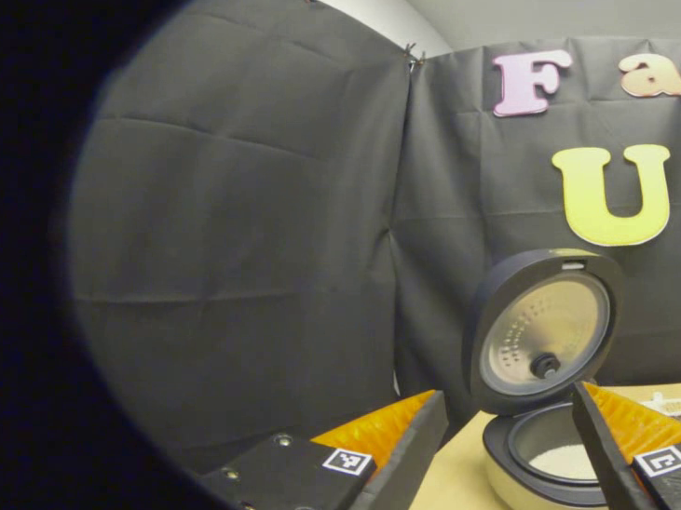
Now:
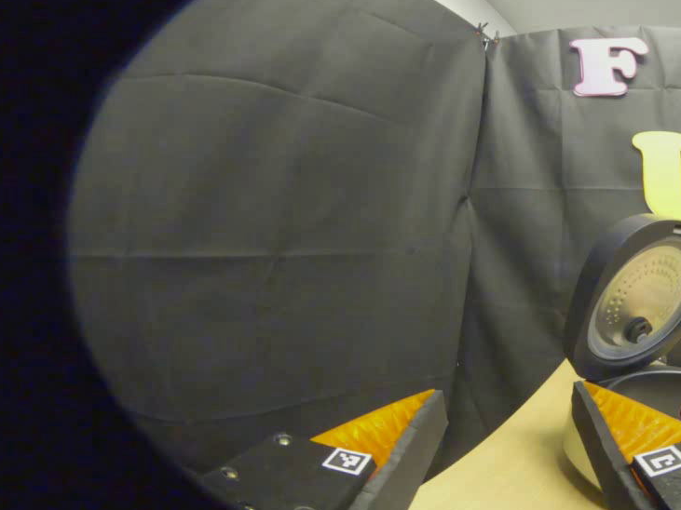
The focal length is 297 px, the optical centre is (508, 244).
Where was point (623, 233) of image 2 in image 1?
[504, 274]
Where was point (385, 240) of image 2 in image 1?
[306, 279]
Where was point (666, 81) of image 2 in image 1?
[590, 93]
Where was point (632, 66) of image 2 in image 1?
[554, 80]
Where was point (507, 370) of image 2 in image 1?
[448, 399]
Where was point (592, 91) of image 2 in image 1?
[512, 110]
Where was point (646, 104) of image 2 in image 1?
[568, 120]
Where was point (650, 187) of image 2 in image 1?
[572, 207]
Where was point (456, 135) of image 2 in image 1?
[374, 165]
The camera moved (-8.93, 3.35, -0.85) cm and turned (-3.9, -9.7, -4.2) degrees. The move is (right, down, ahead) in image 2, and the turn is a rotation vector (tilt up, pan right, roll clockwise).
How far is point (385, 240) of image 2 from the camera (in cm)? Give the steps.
In image 1: (306, 279)
Lens distortion: too large to triangulate
Estimated depth: about 72.3 cm
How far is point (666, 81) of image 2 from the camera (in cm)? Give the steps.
In image 1: (590, 93)
Lens distortion: too large to triangulate
Estimated depth: about 79.0 cm
